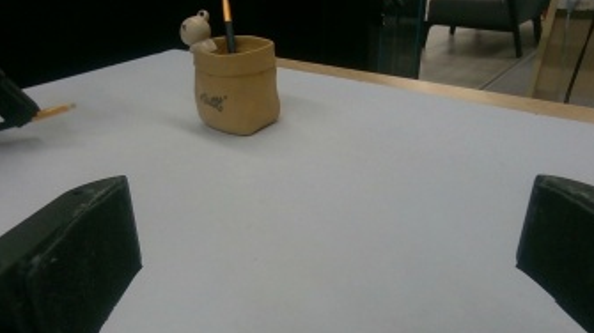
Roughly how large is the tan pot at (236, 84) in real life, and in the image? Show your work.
True size ≈ 9.3 cm
Opposite edges: (233, 35), (238, 134)
Apparent size = √((238 - 233)² + (134 - 35)²) = 99 px
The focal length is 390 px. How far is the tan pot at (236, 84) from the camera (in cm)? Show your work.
Distance from the camera = focal length × true size / apparent size = 390 × 9.3 / 99 = 36.6 cm
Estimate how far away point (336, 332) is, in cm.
18.1
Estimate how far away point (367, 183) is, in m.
0.29
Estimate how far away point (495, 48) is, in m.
3.28
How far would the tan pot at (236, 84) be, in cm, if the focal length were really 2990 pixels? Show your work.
Distance from the camera = focal length × true size / apparent size = 2990 × 9.3 / 99 = 280.9 cm
